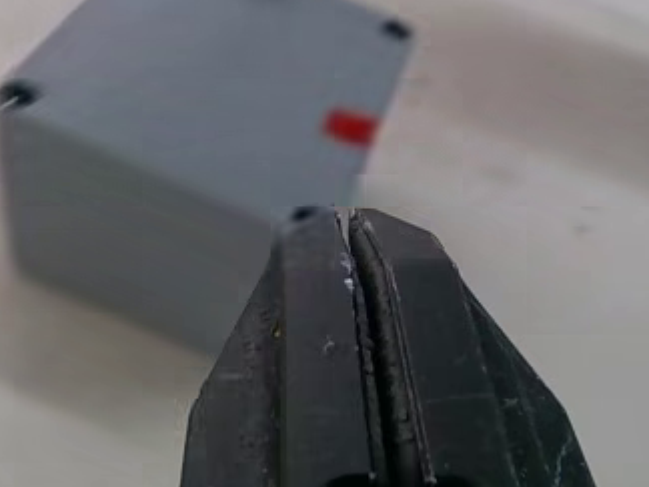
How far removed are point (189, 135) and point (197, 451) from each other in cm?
10.1

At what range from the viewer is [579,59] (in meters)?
0.301

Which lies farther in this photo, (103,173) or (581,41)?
(581,41)

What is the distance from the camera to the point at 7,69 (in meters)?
0.225

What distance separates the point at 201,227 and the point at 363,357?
91mm

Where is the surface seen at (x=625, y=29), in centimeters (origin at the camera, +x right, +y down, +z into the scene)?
(12.2, -8.7, 32.2)

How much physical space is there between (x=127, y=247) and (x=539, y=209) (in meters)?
0.136

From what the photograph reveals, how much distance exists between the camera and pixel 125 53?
0.541ft

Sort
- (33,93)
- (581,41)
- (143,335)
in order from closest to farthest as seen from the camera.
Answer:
(33,93) → (143,335) → (581,41)

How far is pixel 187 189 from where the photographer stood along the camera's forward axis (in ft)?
0.491

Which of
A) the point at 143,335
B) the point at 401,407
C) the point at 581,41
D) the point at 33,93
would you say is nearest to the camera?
the point at 401,407

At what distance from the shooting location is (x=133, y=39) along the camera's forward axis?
0.551ft

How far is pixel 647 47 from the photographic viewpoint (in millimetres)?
318

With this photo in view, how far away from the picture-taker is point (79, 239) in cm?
17.0

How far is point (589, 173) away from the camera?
0.265m

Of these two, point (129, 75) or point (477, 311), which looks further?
point (129, 75)

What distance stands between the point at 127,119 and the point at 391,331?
101mm

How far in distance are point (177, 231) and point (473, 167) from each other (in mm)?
122

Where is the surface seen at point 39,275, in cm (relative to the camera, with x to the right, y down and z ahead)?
(-6.8, 0.8, 18.5)

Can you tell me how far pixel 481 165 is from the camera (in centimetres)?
25.3

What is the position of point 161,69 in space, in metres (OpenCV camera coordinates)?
(-0.035, -0.037, 0.165)

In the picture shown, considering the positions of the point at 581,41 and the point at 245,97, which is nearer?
the point at 245,97
